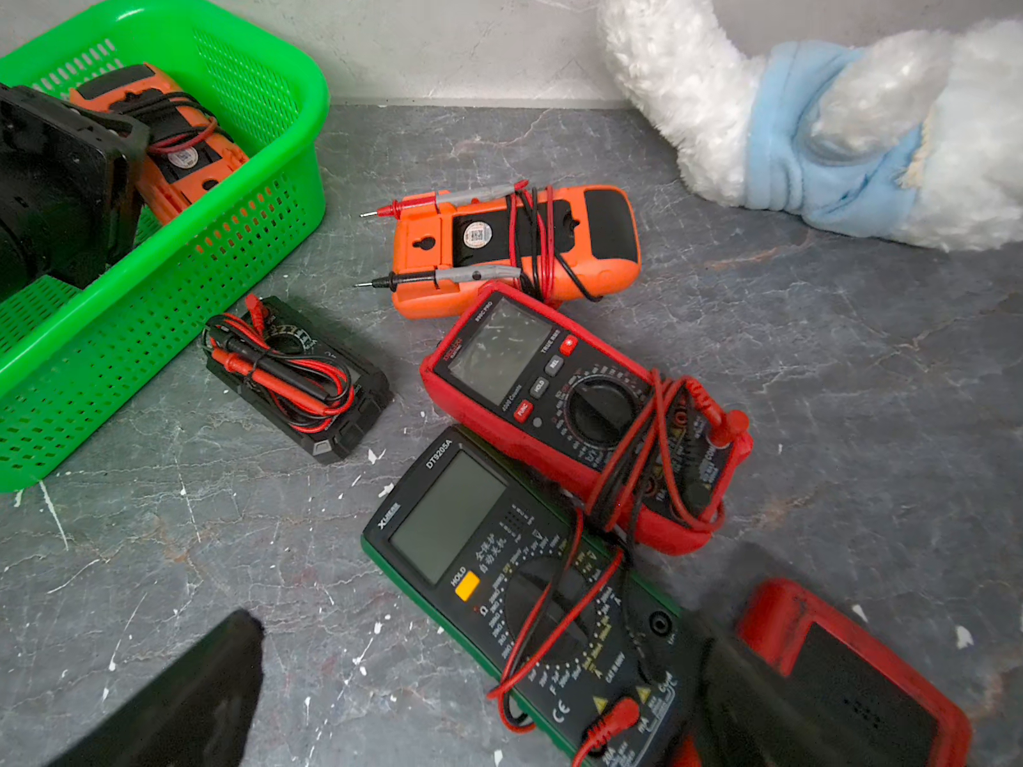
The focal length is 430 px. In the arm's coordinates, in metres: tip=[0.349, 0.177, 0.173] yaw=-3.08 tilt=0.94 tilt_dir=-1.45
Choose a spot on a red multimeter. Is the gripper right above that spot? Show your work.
Red multimeter: pixel (518, 374)
Going straight down, the gripper lands at: (498, 624)
Offset right in the image ≈ 0.013 m
Offset up in the image ≈ 0.118 m
Image right, in the arm's axes = (cos(yaw), sin(yaw)) = (cos(-3.08), sin(-3.08)) = (-0.998, -0.062)
Image up, in the arm's axes = (-sin(yaw), cos(yaw)) = (0.062, -0.998)
Move = offset right · image right + offset up · image up = 0.013 · (-0.998, -0.062) + 0.118 · (0.062, -0.998) = (-0.006, -0.119) m
Target = tip + move = (0.349, 0.177) + (-0.006, -0.119) = (0.343, 0.058) m
Length of the move = √((-0.006)² + (-0.119)²) = 0.119 m
Lined up (within 0.02 m)? 0.119 ≥ 0.02, so no
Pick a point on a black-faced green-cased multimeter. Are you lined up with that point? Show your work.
Black-faced green-cased multimeter: pixel (467, 534)
Going straight down, the gripper lands at: (498, 624)
Offset right in the image ≈ -0.017 m
Offset up in the image ≈ 0.040 m
Image right, in the arm's axes = (cos(yaw), sin(yaw)) = (cos(-3.08), sin(-3.08)) = (-0.998, -0.062)
Image up, in the arm's axes = (-sin(yaw), cos(yaw)) = (0.062, -0.998)
Move = offset right · image right + offset up · image up = -0.017 · (-0.998, -0.062) + 0.040 · (0.062, -0.998) = (0.019, -0.039) m
Target = tip + move = (0.349, 0.177) + (0.019, -0.039) = (0.368, 0.138) m
Length of the move = √(0.019² + (-0.039)²) = 0.043 m
Lined up (within 0.02 m)? 0.043 ≥ 0.02, so no
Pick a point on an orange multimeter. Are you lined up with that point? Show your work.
Orange multimeter: pixel (197, 155)
Going straight down, the gripper lands at: (498, 624)
Offset right in the image ≈ -0.221 m
Offset up in the image ≈ 0.292 m
Image right, in the arm's axes = (cos(yaw), sin(yaw)) = (cos(-3.08), sin(-3.08)) = (-0.998, -0.062)
Image up, in the arm's axes = (-sin(yaw), cos(yaw)) = (0.062, -0.998)
Move = offset right · image right + offset up · image up = -0.221 · (-0.998, -0.062) + 0.292 · (0.062, -0.998) = (0.239, -0.278) m
Target = tip + move = (0.349, 0.177) + (0.239, -0.278) = (0.588, -0.101) m
Length of the move = √(0.239² + (-0.278)²) = 0.367 m
Lined up (within 0.02 m)? 0.367 ≥ 0.02, so no
